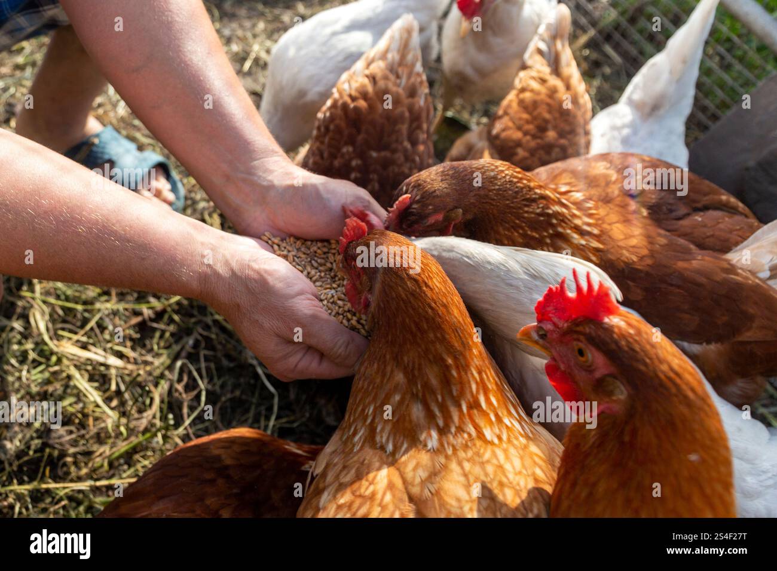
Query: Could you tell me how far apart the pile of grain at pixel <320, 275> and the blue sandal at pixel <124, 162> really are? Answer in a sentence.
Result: Between the pile of grain at pixel <320, 275> and the blue sandal at pixel <124, 162>, the distance is 37.1 cm.
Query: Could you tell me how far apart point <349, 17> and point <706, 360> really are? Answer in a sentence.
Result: Between point <349, 17> and point <706, 360>, the distance is 58.7 cm.
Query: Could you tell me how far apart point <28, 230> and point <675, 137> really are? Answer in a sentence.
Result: Between point <28, 230> and point <675, 137>, the distance is 70.8 cm.
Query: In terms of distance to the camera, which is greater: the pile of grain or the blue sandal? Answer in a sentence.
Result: Ranking the pile of grain and the blue sandal by depth, the farther comes out as the blue sandal.
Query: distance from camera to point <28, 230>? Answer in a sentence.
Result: The estimated depth of point <28, 230> from the camera is 63.0 cm.
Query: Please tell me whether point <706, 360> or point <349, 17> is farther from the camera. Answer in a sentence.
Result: Depth comparison of point <706, 360> and point <349, 17>: the farther is point <349, 17>.
